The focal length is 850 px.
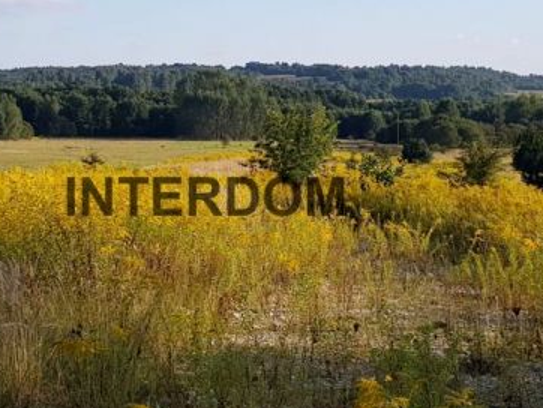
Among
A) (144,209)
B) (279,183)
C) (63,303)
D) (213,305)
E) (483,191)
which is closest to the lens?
(63,303)

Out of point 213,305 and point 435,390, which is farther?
point 213,305

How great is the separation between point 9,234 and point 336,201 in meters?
9.16

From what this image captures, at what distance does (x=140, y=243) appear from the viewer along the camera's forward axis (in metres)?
7.88

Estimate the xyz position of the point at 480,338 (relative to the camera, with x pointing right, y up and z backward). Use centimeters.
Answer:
(139, -90, -584)

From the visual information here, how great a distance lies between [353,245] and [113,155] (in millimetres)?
43292

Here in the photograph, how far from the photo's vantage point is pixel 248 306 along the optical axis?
6.85m

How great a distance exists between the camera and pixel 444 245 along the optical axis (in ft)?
35.9

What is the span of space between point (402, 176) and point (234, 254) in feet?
36.6

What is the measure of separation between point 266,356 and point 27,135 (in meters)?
72.5

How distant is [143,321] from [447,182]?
45.1 ft

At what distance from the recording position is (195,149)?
59.4 meters

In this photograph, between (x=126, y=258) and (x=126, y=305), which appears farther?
(x=126, y=258)

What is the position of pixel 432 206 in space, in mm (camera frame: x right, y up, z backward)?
(2377, -32, -12884)

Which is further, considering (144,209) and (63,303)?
(144,209)

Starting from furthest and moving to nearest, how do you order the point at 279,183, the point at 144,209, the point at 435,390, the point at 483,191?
the point at 279,183, the point at 483,191, the point at 144,209, the point at 435,390

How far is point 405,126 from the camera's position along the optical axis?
5919cm

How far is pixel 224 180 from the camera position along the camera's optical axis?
53.6ft

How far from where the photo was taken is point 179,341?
203 inches

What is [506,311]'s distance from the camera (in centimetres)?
700

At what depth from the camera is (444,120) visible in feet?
189

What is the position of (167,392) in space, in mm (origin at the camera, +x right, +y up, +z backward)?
(-537, -964, -4357)

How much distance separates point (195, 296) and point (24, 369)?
2.78 meters
